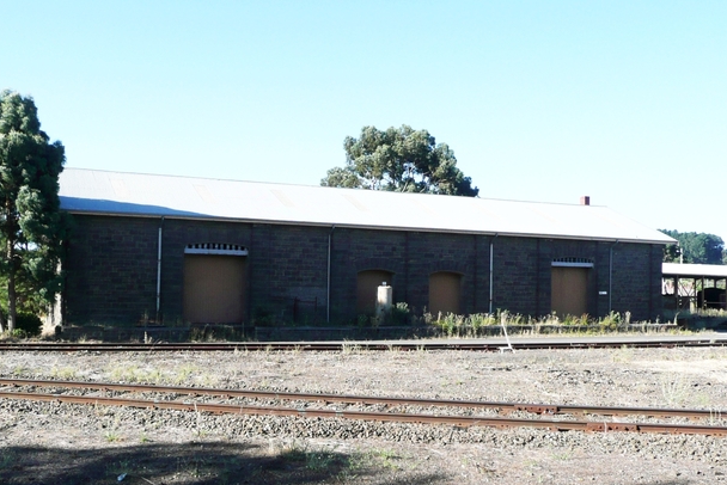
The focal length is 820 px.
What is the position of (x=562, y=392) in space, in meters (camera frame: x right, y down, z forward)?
(3.06, 2.31, 12.55)

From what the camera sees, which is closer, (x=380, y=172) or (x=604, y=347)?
(x=604, y=347)

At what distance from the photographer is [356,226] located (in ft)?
84.8

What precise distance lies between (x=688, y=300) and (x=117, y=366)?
34.9m

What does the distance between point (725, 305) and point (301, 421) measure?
118ft

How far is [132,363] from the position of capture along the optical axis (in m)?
15.4

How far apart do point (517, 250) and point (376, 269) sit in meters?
5.30

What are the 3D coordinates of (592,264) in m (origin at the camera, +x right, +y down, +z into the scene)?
(8.28, 0.80, 29.61)

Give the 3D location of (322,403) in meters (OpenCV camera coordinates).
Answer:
(-0.54, 2.11, 10.68)

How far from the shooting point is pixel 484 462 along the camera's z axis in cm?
777

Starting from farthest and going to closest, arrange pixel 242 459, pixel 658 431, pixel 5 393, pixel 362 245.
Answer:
pixel 362 245
pixel 5 393
pixel 658 431
pixel 242 459

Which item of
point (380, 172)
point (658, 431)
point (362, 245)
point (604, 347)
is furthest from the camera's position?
point (380, 172)

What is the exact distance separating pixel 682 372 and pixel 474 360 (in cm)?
411

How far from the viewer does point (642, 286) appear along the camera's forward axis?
30447mm

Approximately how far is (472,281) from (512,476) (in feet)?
67.4

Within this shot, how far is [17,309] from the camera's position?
893 inches

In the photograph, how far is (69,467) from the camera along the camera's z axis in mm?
7358

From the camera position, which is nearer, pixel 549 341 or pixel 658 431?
pixel 658 431

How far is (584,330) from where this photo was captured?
2691cm

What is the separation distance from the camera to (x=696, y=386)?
13445 mm

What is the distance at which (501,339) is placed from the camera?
2252 cm

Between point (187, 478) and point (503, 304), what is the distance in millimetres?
21913

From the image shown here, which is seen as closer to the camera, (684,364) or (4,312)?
(684,364)
